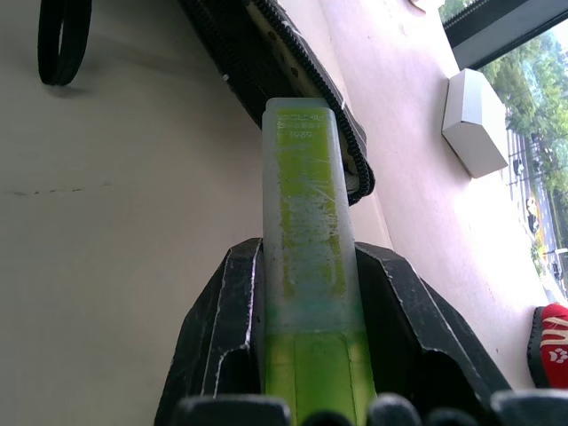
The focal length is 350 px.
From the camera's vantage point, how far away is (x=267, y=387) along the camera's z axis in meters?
0.069

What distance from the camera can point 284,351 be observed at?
7.3cm

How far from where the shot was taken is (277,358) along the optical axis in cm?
7.3

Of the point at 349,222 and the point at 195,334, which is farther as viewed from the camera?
the point at 349,222

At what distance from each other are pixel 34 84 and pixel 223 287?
121mm

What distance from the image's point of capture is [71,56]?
0.126 meters

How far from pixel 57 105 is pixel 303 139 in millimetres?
99

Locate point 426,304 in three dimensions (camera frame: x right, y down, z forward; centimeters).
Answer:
(2.7, 1.7, 6.4)

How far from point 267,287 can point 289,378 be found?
2.0 centimetres

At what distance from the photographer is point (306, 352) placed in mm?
73

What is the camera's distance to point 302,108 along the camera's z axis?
0.112 metres

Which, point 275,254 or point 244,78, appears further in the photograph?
point 244,78

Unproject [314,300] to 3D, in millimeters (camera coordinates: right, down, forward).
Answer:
(8, 20, 79)

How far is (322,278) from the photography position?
8.2 cm

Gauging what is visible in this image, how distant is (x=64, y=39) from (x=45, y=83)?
0.020 meters

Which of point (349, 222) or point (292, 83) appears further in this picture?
point (292, 83)

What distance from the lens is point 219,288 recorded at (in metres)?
0.068

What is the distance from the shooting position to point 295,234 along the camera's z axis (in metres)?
0.088

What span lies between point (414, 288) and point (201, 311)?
0.133 feet

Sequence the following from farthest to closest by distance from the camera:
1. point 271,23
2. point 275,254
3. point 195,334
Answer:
point 271,23 > point 275,254 > point 195,334

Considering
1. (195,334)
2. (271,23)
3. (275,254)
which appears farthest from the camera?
(271,23)

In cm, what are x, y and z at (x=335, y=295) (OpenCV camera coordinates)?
(1.3, 1.9, 8.0)
